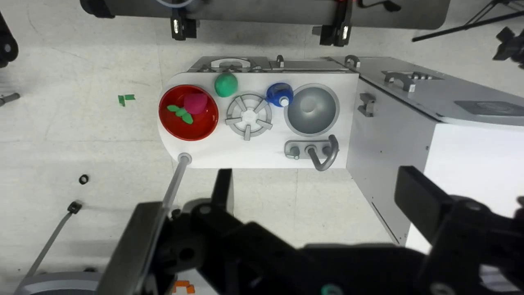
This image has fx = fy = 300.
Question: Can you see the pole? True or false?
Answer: true

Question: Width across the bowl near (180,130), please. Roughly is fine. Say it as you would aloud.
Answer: one hundred fifty-eight millimetres

